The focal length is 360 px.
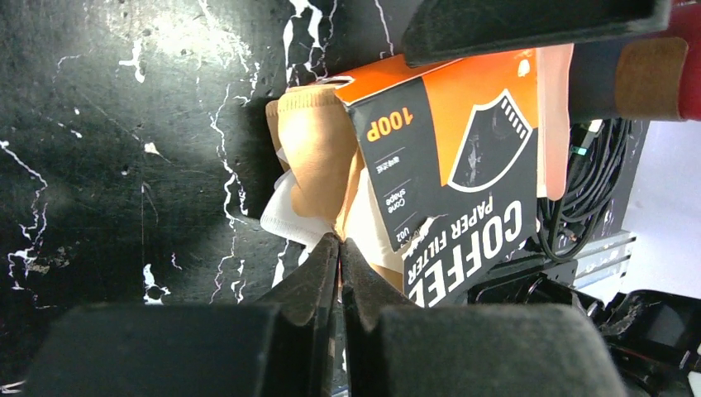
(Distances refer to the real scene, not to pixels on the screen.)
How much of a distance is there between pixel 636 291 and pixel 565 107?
193 millimetres

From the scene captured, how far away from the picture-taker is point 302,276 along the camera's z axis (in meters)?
0.100

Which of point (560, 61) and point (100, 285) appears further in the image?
point (560, 61)

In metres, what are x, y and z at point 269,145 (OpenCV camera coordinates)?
(-0.038, -0.028, 0.180)

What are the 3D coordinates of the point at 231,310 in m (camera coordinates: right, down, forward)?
(-0.013, 0.012, 0.041)

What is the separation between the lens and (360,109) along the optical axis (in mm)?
142

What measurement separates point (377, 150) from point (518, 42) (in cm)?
6.2

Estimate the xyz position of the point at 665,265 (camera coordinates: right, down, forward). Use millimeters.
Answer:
(464, 91, 508)

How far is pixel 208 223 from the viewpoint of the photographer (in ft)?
0.564

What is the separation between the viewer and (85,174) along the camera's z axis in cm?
14.0

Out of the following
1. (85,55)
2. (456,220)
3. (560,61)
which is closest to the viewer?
(85,55)

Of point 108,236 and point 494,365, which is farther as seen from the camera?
point 108,236

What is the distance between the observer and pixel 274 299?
8.4cm

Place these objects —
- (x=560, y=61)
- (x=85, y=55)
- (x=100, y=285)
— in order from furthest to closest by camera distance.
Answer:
(x=560, y=61)
(x=100, y=285)
(x=85, y=55)

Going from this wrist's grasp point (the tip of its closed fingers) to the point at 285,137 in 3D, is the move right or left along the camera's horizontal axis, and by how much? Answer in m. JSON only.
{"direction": "left", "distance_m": 0.023}

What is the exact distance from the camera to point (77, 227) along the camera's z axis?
0.142m

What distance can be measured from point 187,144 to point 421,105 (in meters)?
0.105

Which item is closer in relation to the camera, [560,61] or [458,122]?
[458,122]

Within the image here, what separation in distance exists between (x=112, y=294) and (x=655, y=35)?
0.311 meters

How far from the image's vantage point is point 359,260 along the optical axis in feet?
0.383

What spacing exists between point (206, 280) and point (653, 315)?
33.4 centimetres

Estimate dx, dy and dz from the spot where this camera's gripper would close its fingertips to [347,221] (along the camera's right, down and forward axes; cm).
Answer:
(0.4, -1.0, 0.0)

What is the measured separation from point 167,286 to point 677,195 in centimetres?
63.4

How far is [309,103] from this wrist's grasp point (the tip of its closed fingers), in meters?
0.060

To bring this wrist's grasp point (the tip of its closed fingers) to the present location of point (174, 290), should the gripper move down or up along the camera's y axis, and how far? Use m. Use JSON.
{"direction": "down", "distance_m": 0.025}

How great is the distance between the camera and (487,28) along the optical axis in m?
0.119

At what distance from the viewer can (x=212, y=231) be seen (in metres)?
0.174
